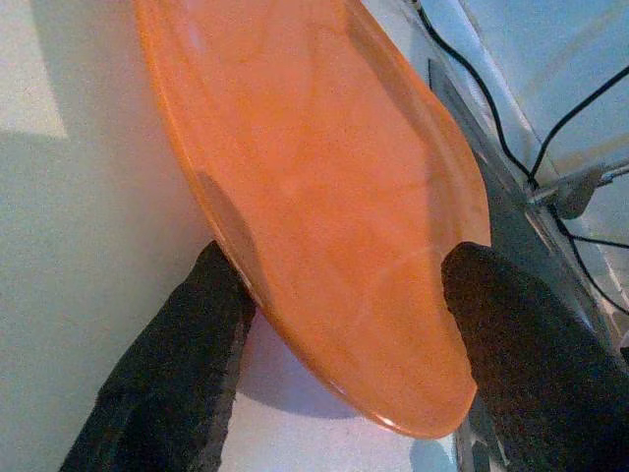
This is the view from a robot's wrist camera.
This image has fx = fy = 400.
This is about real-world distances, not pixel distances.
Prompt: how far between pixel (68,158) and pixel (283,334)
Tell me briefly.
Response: Straight line: 6.4 cm.

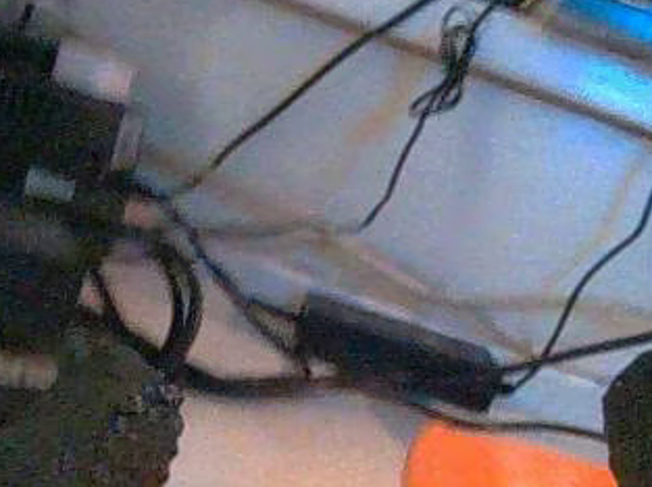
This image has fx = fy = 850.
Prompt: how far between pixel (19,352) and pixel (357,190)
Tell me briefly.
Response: Straight line: 30.7 cm.

